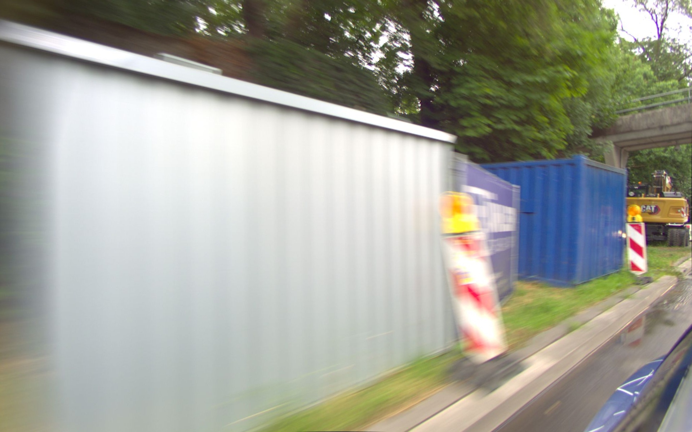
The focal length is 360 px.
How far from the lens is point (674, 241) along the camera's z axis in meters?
17.5

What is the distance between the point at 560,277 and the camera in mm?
6673

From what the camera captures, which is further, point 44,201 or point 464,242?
point 464,242

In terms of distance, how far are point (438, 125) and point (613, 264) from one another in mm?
6935

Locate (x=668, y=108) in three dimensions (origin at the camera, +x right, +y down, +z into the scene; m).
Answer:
(12.87, -3.93, 14.06)

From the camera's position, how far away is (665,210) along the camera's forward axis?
1775 cm

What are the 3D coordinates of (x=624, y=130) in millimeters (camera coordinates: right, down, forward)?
(11897, -3291, 15011)

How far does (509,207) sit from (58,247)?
18.5 ft

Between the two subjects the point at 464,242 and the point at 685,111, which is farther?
the point at 685,111

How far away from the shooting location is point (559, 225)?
6706mm

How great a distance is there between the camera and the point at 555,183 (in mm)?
6735

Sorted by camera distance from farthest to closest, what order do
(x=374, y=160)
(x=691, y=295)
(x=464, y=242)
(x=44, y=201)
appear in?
(x=691, y=295)
(x=464, y=242)
(x=374, y=160)
(x=44, y=201)

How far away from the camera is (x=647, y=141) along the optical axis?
15.9 meters

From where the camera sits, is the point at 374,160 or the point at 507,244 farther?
the point at 507,244

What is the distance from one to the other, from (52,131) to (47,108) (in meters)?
0.09

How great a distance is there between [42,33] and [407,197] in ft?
8.11

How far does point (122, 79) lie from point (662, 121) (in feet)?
61.3

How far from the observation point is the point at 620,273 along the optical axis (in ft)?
23.7

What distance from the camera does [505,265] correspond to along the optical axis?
17.3ft

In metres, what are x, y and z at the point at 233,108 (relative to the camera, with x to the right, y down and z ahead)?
(-0.64, -0.59, 2.13)

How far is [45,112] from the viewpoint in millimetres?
1534

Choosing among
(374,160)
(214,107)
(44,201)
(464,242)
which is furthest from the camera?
(464,242)

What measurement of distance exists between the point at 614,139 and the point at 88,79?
56.7ft
